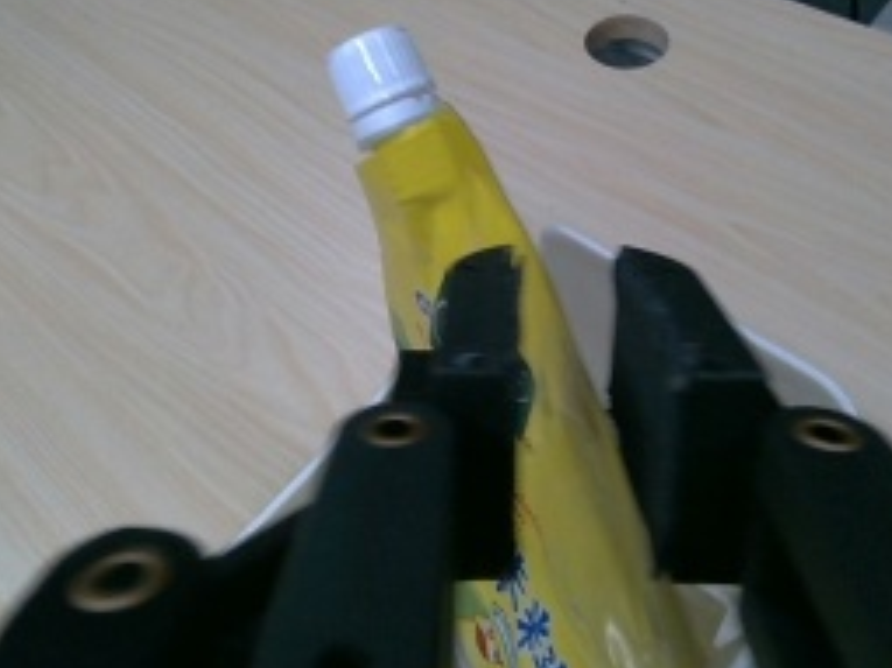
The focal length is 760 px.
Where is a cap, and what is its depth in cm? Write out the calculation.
Pixel: (379, 71)
Edges: (341, 102), (422, 61)
Size in pixels = sqrt((422 - 341)**2 + (102 - 61)**2) = 91 px
Actual size ~ 1.9 cm
Depth = focal length * actual size / size in pixels = 760 * 1.9 / 91 = 15.9 cm
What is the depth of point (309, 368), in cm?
34.4
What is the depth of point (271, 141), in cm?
43.4
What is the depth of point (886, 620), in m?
0.048
